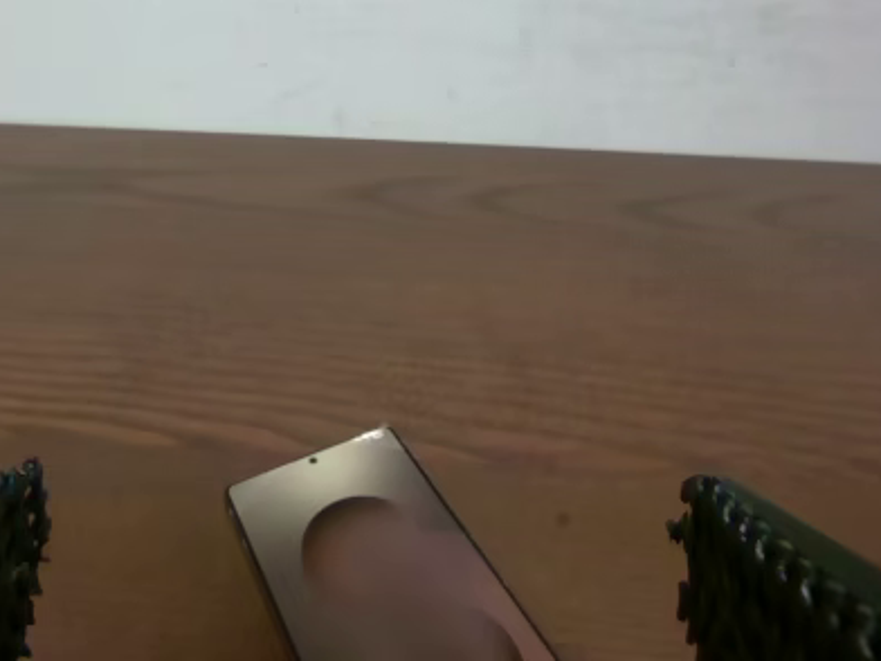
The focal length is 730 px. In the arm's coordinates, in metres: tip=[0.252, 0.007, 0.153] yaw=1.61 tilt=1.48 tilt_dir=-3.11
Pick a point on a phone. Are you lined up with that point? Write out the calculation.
Phone: pixel (383, 590)
Going straight down, the gripper lands: below the picture
Error right in the picture ~ 0.007 m
Error up in the picture ~ 0.094 m
Picture right, in the arm's axes = (cos(yaw), sin(yaw)) = (cos(1.61), sin(1.61)) = (-0.039, 0.999)
Picture up, in the arm's axes = (-sin(yaw), cos(yaw)) = (-0.999, -0.039)
Move = error right * picture right + error up * picture up = 0.007 * (-0.039, 0.999) + 0.094 * (-0.999, -0.039) = (-0.094, 0.003) m
Goal = tip + move = (0.252, 0.007) + (-0.094, 0.003) = (0.158, 0.010) m
Distance to move = sqrt((-0.094)**2 + 0.003**2) = 0.094 m
Lined up (within 0.02 m)? 0.094 >= 0.02, so no
